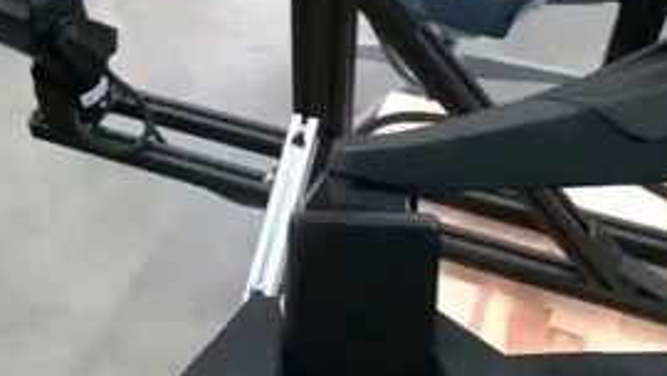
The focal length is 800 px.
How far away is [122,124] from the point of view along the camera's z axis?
2.408 feet

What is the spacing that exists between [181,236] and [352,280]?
180.7 centimetres

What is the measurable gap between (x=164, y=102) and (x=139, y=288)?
108.1 cm

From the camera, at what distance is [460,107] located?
1.741 feet

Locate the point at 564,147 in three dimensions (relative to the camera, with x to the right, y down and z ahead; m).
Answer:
(0.031, -0.006, 0.113)

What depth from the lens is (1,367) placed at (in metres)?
1.583

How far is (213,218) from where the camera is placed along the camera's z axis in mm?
1892

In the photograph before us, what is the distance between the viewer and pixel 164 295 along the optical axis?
172.4 cm

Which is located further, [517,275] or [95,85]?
[95,85]

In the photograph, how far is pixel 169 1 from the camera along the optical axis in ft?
8.506

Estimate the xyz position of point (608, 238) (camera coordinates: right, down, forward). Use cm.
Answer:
(19.4, 3.6, 58.3)

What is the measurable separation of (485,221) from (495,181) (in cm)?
54.5

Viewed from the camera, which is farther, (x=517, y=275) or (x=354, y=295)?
(x=517, y=275)

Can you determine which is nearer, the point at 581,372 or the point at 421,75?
the point at 581,372

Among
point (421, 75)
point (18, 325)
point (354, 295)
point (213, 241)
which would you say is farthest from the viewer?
point (213, 241)

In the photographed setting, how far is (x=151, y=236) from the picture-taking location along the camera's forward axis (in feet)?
6.069

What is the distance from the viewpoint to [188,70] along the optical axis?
2.321m

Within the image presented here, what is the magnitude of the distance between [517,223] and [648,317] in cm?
11.7

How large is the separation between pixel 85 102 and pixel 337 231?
648 mm

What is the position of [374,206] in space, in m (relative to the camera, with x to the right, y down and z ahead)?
(0.005, 0.003, 0.112)

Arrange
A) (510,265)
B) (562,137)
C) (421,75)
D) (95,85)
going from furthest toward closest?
(95,85), (510,265), (421,75), (562,137)

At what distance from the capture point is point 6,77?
2289 mm
